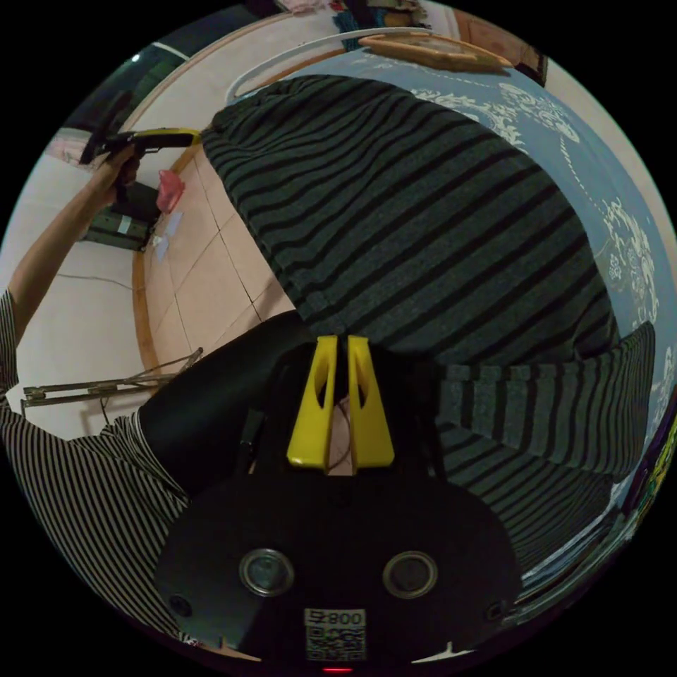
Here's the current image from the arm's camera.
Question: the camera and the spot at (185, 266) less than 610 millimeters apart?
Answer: no

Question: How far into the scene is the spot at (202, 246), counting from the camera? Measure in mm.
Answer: 1109 millimeters

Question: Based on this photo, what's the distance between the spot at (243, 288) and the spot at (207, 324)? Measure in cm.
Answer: 38.9 centimeters

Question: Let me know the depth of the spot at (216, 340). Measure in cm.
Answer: 107.2 centimeters

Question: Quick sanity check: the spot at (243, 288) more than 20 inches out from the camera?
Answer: yes

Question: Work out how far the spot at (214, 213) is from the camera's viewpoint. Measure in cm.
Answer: 106.8 centimeters

